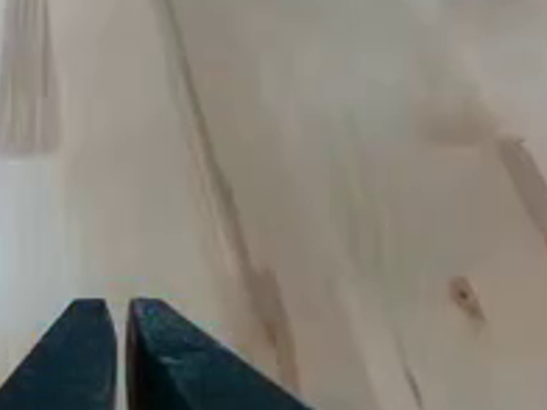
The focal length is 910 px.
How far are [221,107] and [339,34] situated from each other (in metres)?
0.070

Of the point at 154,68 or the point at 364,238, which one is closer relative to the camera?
the point at 364,238

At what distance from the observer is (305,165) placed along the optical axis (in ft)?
1.180

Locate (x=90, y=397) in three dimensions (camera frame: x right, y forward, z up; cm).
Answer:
(-1.6, 7.8, -1.7)

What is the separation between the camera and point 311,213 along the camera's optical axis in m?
0.346

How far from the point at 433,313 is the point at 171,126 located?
0.121m

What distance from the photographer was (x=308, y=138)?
0.370 metres

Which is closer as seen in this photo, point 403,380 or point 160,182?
point 403,380

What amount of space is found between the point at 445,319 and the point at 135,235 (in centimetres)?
10.8

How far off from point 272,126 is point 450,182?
0.227 feet

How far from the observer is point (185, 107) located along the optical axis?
374 mm

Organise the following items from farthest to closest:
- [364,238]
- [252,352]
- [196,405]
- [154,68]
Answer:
[154,68]
[364,238]
[252,352]
[196,405]

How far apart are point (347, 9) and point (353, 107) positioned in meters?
0.062

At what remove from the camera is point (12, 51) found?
0.385m

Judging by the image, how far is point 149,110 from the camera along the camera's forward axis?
14.58 inches

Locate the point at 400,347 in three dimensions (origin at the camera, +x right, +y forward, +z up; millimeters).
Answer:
(39, 313, -46)

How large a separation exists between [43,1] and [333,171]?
158 mm

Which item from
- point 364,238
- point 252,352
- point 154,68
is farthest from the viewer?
point 154,68

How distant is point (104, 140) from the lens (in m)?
0.357

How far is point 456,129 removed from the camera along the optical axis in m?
0.381

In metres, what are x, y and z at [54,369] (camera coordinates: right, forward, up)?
(-0.020, 0.083, -0.015)

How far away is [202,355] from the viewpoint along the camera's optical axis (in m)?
0.090

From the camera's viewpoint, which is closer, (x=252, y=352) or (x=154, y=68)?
(x=252, y=352)
